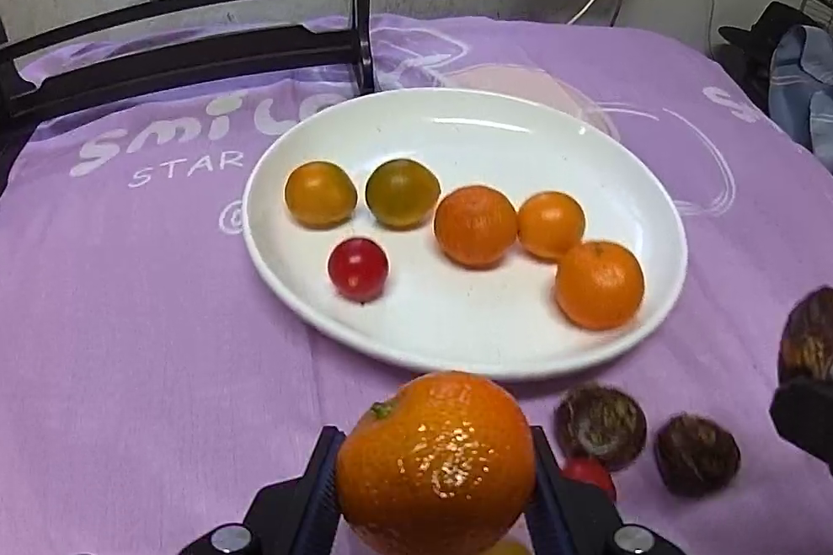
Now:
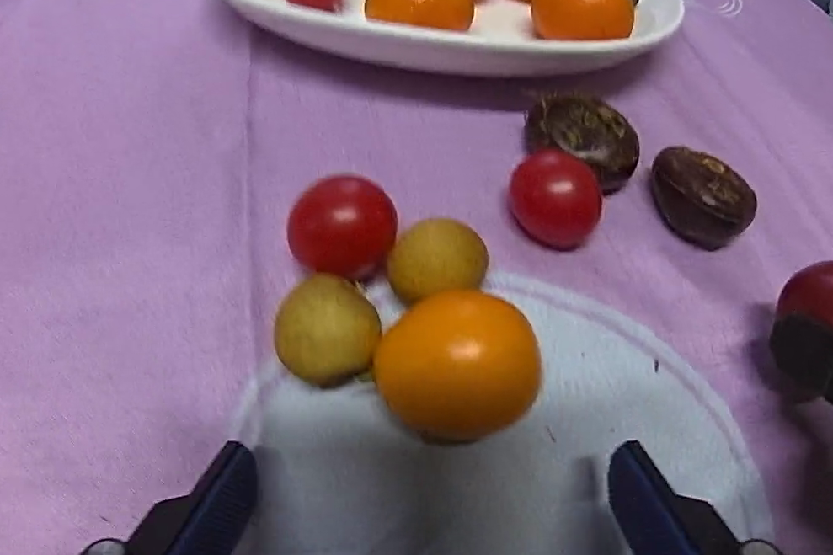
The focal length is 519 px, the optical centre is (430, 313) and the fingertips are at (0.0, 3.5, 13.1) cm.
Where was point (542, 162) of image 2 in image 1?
[572, 472]
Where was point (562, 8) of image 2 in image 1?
[584, 294]
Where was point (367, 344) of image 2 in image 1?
out of view
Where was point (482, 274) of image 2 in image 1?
out of view
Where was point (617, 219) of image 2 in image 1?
[627, 492]
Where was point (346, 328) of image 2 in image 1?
out of view
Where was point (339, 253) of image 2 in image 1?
out of view
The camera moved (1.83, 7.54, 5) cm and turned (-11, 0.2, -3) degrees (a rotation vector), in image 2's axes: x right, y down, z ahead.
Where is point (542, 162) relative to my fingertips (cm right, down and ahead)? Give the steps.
Match in image 1: (572, 472)
Lens distortion: too large to triangulate
Estimated depth ≈ 15.1 cm
Right of the camera ≈ 3.4 cm
Down from the camera ≈ -4.6 cm
From the fingertips = (right, down, depth) − fingertips = (3.4, -4.6, 15.1) − (0.0, 3.5, 13.1) = (3.4, -8.1, 2.0) cm
Is that point where the fingertips would close? no
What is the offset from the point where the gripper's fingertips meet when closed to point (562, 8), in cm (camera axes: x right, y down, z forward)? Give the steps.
Match in image 1: (584, 294)
Lens distortion: too large to triangulate
Estimated depth ≈ 18.3 cm
Right of the camera ≈ 5.5 cm
Down from the camera ≈ -12.6 cm
From the fingertips = (right, down, depth) − fingertips = (5.5, -12.6, 18.3) − (0.0, 3.5, 13.1) = (5.5, -16.1, 5.2) cm
Is that point where the fingertips would close? no
